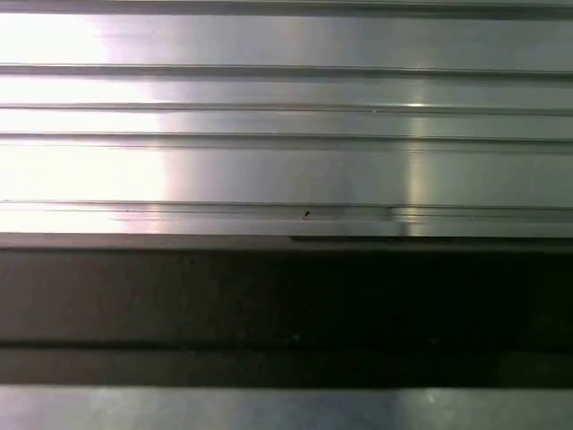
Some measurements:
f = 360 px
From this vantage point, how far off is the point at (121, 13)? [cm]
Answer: The depth is 19.9 cm.
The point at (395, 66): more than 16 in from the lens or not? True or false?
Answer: false
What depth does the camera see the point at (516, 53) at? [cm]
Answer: Approximately 19.8 cm.
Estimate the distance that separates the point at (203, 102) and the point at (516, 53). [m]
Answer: 0.179 m or so.
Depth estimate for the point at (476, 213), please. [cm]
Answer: Close to 21.9 cm.
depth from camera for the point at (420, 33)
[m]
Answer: Around 0.199 m.
